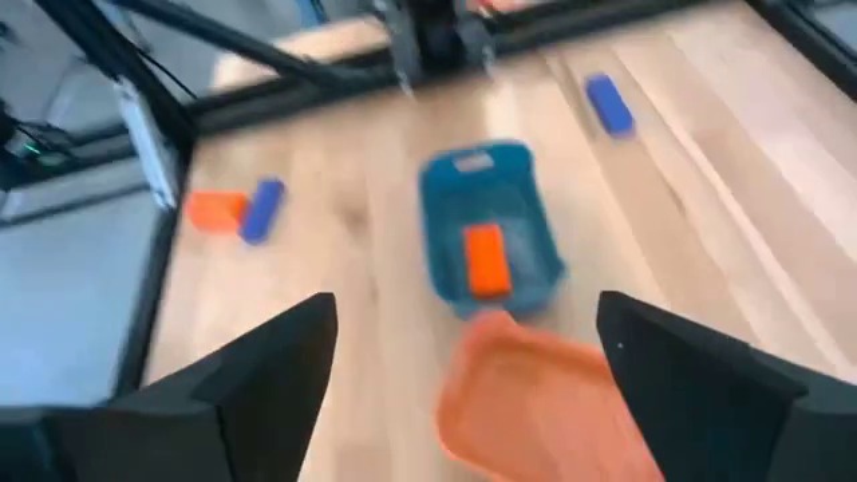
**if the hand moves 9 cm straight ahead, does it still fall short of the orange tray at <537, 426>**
yes

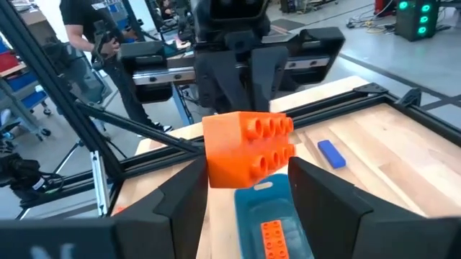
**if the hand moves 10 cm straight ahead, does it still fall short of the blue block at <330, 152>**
yes

